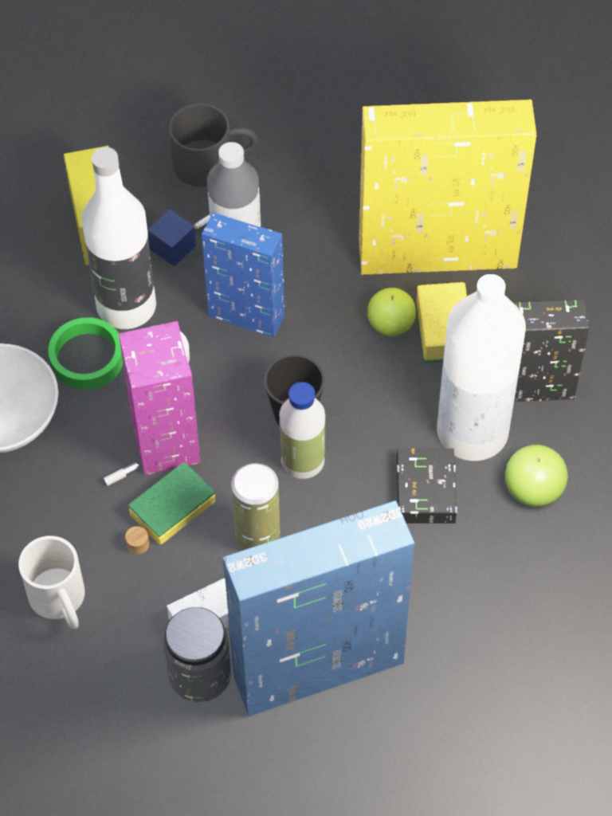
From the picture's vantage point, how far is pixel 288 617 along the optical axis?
2095 mm

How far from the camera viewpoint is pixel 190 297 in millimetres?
2577

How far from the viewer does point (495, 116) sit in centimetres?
237.6

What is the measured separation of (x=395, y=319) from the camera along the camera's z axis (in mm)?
2502

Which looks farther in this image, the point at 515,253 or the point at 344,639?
the point at 515,253

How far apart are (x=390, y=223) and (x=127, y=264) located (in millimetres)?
333

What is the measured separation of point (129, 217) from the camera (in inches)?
93.86

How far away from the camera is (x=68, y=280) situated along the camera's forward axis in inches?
102.05

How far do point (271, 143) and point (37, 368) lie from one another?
1.558ft

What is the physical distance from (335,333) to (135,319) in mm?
253

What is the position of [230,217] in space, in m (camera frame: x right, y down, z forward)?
(-0.095, -0.240, 2.527)

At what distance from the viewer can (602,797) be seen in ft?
7.307

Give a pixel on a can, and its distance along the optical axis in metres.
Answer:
(255, 505), 2.276 metres

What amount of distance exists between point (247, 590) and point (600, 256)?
0.823 metres

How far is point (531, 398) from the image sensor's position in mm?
2486

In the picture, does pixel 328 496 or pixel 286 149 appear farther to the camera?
pixel 286 149

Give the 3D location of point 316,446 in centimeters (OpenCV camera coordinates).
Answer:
(1.3, 4.6, 238.4)

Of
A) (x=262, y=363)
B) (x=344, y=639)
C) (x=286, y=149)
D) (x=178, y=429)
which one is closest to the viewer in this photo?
(x=344, y=639)
